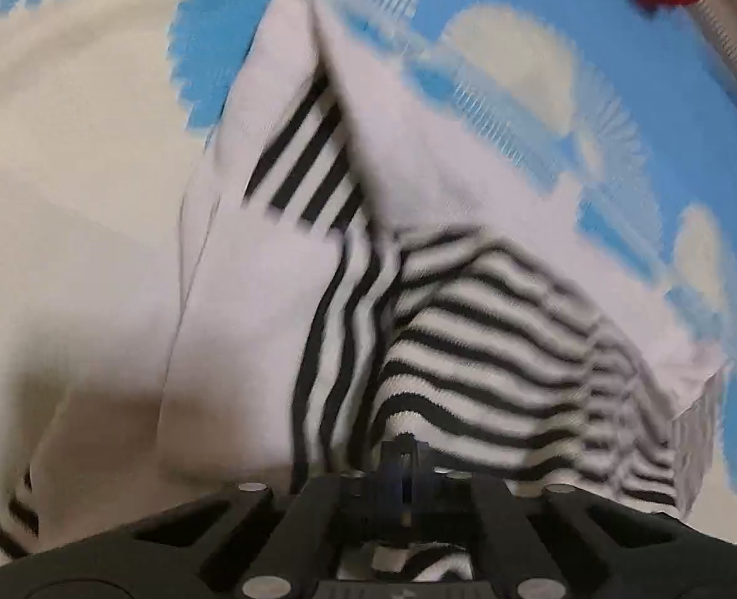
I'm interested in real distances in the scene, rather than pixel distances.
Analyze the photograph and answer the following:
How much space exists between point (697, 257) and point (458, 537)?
44.8 centimetres

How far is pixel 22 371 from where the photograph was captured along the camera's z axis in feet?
0.433

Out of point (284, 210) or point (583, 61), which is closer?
point (284, 210)

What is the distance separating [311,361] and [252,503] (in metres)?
0.101

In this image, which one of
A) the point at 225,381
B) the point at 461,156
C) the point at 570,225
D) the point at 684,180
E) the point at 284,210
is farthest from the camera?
the point at 684,180

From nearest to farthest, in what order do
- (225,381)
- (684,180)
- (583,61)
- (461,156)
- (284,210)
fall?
1. (225,381)
2. (284,210)
3. (461,156)
4. (583,61)
5. (684,180)

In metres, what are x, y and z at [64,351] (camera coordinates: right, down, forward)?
(-0.110, 0.016, 0.141)

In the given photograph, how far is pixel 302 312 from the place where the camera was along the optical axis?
0.188 meters

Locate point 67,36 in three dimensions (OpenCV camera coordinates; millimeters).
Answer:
(-138, -122, 154)

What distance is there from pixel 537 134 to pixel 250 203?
20.7cm

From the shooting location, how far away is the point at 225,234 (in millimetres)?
178

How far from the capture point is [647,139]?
1.260 feet

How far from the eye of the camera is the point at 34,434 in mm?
130

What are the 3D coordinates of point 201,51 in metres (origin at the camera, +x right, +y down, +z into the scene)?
(-0.078, -0.115, 0.184)

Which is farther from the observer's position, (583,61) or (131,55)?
(583,61)

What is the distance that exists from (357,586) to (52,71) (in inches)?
8.54

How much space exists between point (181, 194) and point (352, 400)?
109mm

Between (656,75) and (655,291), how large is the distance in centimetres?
31.4

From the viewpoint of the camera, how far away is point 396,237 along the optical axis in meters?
0.216

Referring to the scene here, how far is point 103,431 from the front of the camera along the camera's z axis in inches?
5.65

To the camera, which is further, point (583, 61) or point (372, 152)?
point (583, 61)

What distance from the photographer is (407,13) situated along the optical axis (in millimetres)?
253

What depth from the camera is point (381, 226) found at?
21.4cm
